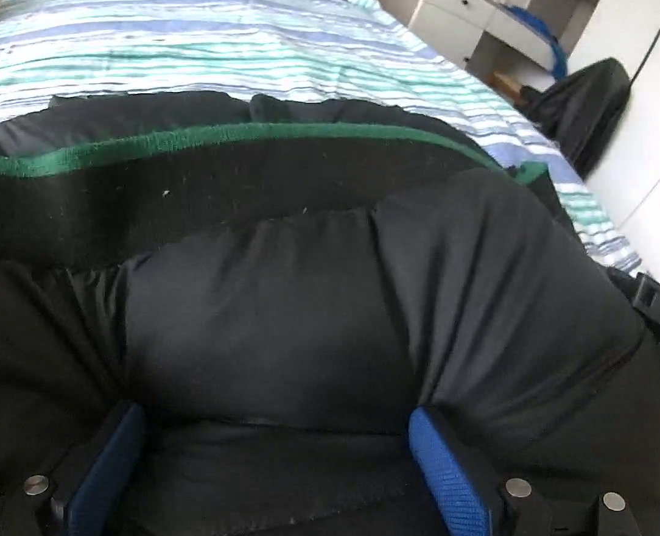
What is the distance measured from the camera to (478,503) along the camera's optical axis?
6.2 centimetres

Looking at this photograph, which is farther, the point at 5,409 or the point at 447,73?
the point at 447,73

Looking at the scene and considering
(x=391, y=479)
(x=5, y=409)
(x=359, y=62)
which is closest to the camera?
(x=5, y=409)

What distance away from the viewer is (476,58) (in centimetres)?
153.9

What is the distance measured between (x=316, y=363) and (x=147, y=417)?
0.179 ft

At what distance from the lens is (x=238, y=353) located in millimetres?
92

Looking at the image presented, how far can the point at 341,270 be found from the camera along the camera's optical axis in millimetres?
101

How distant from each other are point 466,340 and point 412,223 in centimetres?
3.7

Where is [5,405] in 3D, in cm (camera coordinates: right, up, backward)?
(-8.1, -3.3, -6.2)

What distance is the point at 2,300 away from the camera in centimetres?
7.0

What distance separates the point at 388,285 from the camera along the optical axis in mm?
102

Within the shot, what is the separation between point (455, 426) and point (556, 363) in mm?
36

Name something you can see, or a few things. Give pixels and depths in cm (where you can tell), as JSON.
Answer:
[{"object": "black bag", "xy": [578, 102]}, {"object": "black padded jacket", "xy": [279, 328], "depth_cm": 9.3}, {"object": "green-trimmed band", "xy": [179, 142]}]

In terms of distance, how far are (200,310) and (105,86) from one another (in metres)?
0.275

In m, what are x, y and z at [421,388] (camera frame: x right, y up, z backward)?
(0.028, -0.034, -0.103)

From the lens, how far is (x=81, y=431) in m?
0.078

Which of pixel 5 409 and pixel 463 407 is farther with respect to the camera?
pixel 463 407

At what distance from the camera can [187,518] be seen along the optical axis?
6.9cm
